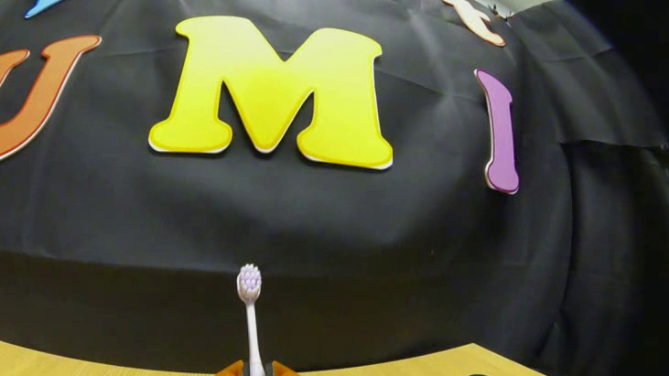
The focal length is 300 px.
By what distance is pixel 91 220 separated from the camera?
264 millimetres

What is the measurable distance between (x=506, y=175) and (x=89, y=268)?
717 millimetres

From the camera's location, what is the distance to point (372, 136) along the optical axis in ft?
1.412

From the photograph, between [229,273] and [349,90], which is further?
[349,90]

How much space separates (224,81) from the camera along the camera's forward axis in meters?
0.358

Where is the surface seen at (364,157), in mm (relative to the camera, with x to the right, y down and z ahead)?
(44, -50, 421)

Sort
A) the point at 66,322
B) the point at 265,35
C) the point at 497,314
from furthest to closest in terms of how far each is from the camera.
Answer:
1. the point at 497,314
2. the point at 265,35
3. the point at 66,322

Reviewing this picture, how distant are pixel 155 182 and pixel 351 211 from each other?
0.263 m

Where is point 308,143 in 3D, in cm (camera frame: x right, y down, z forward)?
(-3.2, -6.9, 39.2)

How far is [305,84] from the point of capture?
0.401 m

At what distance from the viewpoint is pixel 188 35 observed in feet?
1.126

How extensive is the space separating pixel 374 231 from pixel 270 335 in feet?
0.733

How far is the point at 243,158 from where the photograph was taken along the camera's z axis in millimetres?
356

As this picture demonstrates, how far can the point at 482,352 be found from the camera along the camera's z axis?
1.489ft

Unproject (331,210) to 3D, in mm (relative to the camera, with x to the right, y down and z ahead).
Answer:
(-4, 35, 395)

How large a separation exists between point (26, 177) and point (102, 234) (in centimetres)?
15.8

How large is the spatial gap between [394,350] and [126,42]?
70.6 cm

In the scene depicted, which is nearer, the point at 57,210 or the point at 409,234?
the point at 57,210

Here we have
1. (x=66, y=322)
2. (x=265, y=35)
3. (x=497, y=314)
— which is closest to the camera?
(x=66, y=322)

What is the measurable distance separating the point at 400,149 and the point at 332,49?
207 mm

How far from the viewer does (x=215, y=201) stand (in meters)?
0.334

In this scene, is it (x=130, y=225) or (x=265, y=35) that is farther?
(x=265, y=35)

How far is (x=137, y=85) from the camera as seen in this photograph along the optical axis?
1.012 ft
